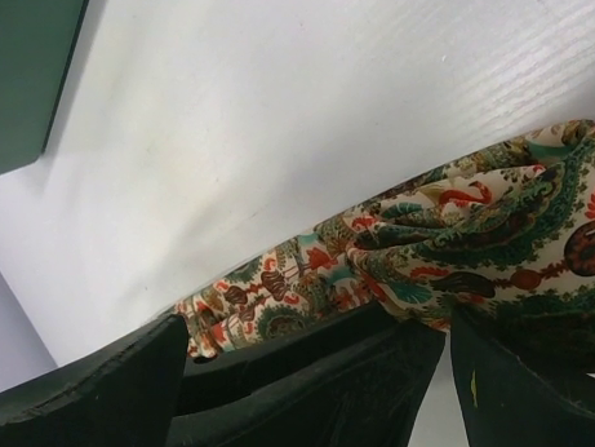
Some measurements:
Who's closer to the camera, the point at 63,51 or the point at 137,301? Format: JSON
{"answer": "point at 63,51"}
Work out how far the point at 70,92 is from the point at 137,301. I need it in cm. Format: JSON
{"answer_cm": 15}
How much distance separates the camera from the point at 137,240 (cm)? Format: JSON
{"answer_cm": 34}
